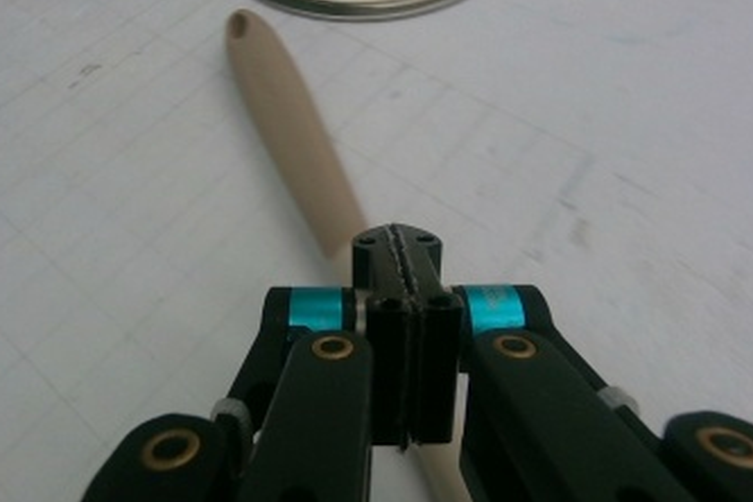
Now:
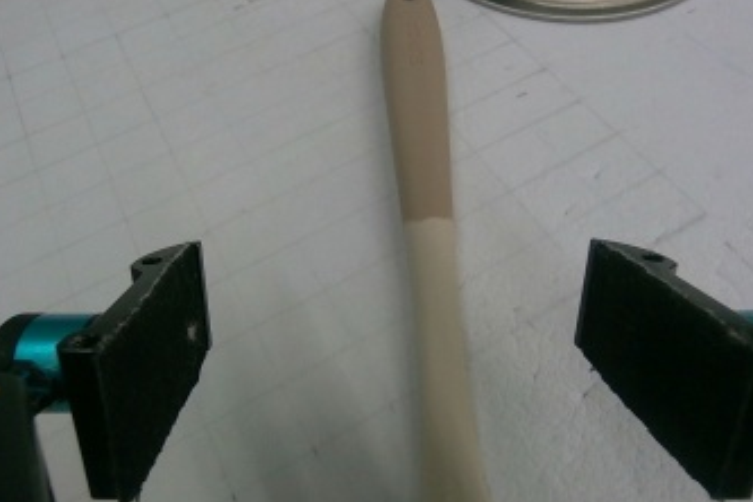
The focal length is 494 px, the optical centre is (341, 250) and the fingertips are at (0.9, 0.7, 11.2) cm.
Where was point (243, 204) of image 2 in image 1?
[158, 293]
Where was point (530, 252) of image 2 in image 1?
[461, 240]
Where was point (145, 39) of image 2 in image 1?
out of view
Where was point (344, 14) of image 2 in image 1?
[194, 63]
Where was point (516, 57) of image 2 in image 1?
[376, 61]
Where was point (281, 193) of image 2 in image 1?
[195, 266]
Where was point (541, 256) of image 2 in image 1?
[473, 241]
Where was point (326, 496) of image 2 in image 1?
out of view
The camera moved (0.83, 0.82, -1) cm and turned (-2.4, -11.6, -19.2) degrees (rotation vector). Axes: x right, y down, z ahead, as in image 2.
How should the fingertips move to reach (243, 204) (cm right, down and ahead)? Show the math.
Match in image 1: (158, 293)
Lens distortion: small
Corrected for the turn = (158, 293) rotated by (2.4, 11.6, 19.2) degrees = (263, 228)
Disparity in y = 228 - 204 = 24 px
Pixels from centre = 228 - 250 = -22 px
Depth = (focal length · move down - pixels from centre · move ahead) / disparity = (494 · 0.82 - (-22) · (-1)) / 24 = (405.08 - 22) / 24 = 383.08 / 24 = 16.0 cm
Right of the camera = (x - centre x) · depth / focal length = (243 - 341) · 16.0 / 494 = -3.2 cm
Down from the camera = (y - centre y) · depth / focal length = (204 - 250) · 16.0 / 494 = -1.5 cm
Offset = (right, down, depth) - fingertips = (-3.2, -1.5, 16.0) - (0.9, 0.7, 11.2) = (-4.1, -2.2, 4.8) cm
Between the fingers? no
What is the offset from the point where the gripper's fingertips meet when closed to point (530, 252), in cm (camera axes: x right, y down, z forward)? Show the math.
Match in image 1: (461, 240)
Lens distortion: small
Corrected for the turn = (461, 240) rotated by (2.4, 11.6, 19.2) degrees = (572, 279)
Disparity in x = 572 - 530 = 42 px
Pixels from centre = 572 - 341 = 231 px
Depth = (focal length · move right - pixels from centre · move ahead) / disparity = (494 · 0.83 - 231 · (-1)) / 42 = (410.02 - (-231)) / 42 = 641.02 / 42 = 15.3 cm
Right of the camera = (x - centre x) · depth / focal length = (530 - 341) · 15.3 / 494 = 5.9 cm
Down from the camera = (y - centre y) · depth / focal length = (252 - 250) · 15.3 / 494 = 0.1 cm
Offset = (right, down, depth) - fingertips = (5.9, 0.1, 15.3) - (0.9, 0.7, 11.2) = (5.0, -0.6, 4.1) cm
Between the fingers? no
